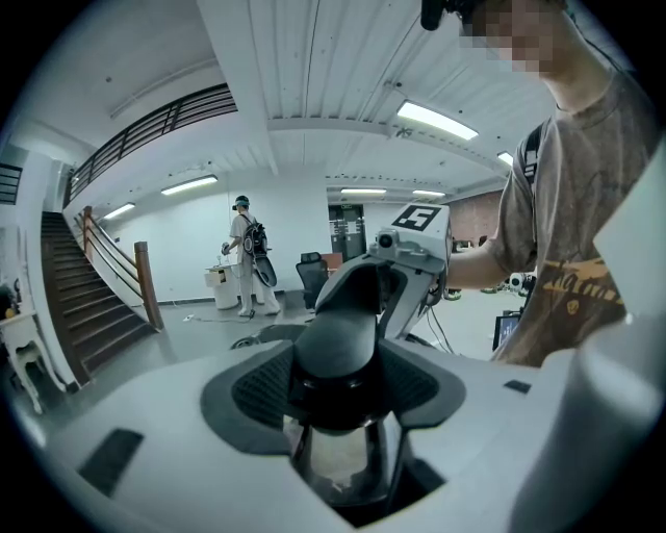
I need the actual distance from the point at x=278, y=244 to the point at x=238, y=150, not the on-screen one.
6.0 ft
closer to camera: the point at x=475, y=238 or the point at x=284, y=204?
The point at x=284, y=204
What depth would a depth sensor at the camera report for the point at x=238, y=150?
6.5 ft
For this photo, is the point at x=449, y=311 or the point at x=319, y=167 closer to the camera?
The point at x=449, y=311
